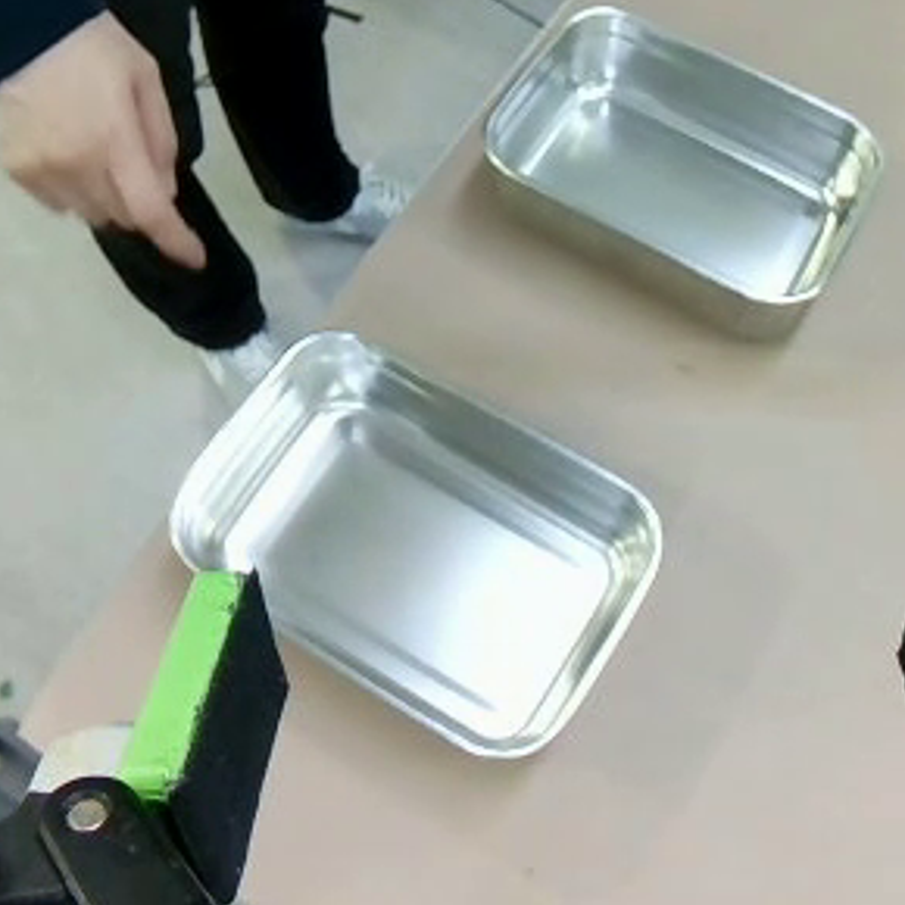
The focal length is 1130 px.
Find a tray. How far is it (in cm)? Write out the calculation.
Location: (450, 557)
Edges: (336, 667), (491, 414)
Span in the image = sqrt((491 - 336)^2 + (667 - 414)^2) = 297 px
Physical span ≈ 13.0 cm
Depth = focal length * physical span / span in the image = 1130 * 13.0 / 297 = 49.5 cm
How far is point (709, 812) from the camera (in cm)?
44.5
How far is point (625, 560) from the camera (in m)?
0.482
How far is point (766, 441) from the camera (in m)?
0.533
